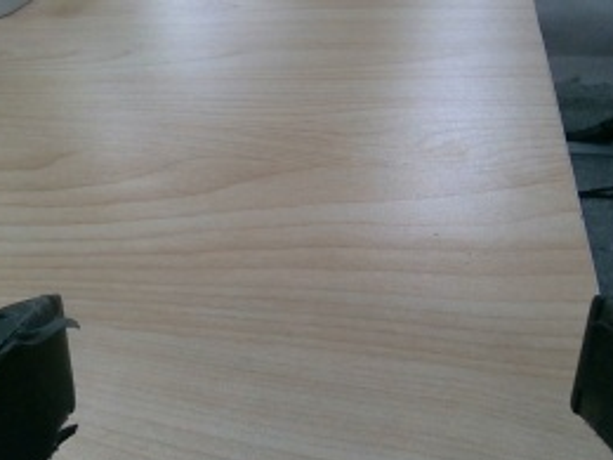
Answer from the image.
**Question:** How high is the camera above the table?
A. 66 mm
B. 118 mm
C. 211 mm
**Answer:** B. 118 mm

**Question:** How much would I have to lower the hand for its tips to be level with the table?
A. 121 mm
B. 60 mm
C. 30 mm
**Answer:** C. 30 mm

